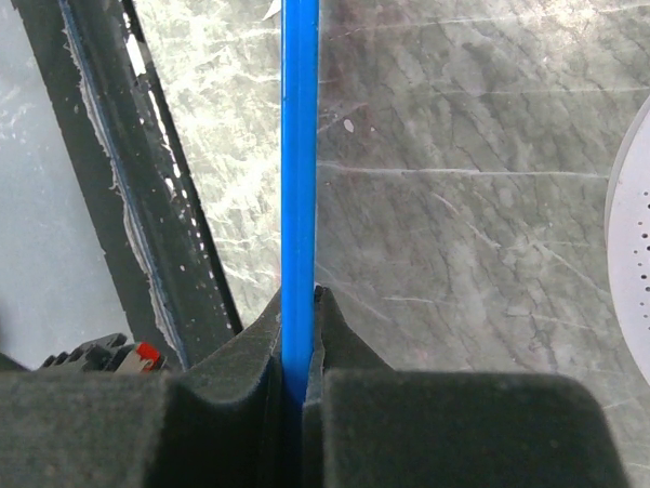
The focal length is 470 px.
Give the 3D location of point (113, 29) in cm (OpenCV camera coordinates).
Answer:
(-16.4, -16.6, 35.8)

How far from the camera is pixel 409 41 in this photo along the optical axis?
0.250m

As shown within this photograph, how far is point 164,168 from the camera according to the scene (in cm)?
35.9

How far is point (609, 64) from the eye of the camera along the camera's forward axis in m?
0.209

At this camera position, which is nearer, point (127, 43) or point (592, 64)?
point (592, 64)

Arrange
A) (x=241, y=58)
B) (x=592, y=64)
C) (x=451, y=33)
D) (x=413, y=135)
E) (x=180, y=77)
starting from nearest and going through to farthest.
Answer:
1. (x=592, y=64)
2. (x=451, y=33)
3. (x=413, y=135)
4. (x=241, y=58)
5. (x=180, y=77)

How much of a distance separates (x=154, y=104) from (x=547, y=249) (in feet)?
0.951

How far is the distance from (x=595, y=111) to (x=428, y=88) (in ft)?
0.266

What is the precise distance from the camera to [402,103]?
25.9cm

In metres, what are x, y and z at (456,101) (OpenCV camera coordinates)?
(0.069, -0.075, 0.244)

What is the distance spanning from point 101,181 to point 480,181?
309mm

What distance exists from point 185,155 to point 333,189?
0.414ft

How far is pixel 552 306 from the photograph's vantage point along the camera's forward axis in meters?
0.242

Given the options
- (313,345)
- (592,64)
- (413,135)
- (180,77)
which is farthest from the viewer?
(180,77)

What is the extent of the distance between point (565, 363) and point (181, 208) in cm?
27.6

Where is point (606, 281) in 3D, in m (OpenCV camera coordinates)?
(0.137, 0.018, 0.227)

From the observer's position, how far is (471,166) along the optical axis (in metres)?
0.248

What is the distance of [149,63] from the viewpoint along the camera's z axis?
34.7 centimetres

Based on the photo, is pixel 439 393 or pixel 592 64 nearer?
pixel 439 393

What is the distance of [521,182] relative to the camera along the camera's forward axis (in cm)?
23.7

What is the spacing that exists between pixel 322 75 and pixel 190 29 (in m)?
0.112

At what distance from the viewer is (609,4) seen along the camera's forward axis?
0.205m
